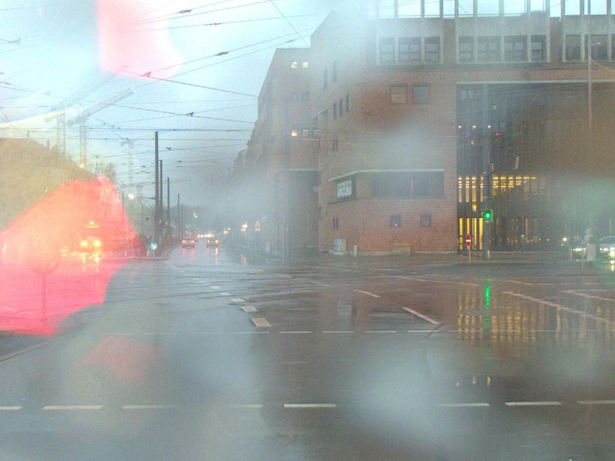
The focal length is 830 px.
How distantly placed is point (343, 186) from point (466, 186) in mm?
11813

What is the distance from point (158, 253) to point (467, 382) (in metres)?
50.0

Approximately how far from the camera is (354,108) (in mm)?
67813

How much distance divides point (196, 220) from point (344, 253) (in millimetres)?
16421

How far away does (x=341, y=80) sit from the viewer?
7243 cm

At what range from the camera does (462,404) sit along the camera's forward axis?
297 inches

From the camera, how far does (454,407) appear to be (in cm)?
751

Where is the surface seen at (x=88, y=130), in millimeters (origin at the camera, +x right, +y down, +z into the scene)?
(-2770, -1214, 10832)

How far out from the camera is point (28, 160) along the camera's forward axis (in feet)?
35.2

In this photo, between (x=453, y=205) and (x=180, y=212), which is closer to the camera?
(x=180, y=212)

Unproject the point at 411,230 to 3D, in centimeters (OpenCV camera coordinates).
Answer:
(831, -3, 6576)

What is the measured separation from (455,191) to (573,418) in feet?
90.7

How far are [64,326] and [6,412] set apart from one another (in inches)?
265

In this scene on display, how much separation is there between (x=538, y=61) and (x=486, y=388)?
60413mm

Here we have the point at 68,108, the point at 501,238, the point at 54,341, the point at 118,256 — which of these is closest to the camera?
the point at 68,108

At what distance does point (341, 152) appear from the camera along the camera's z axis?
72.4 m

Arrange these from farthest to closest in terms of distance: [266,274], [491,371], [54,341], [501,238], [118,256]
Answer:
1. [266,274]
2. [501,238]
3. [118,256]
4. [54,341]
5. [491,371]

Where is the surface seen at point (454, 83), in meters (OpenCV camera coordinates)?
(11.67, -11.13, 65.46)

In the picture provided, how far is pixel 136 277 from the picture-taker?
5712cm

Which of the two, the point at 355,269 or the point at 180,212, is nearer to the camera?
the point at 180,212

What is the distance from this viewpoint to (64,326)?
13571 millimetres

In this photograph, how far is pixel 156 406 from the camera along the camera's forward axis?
7.57 m
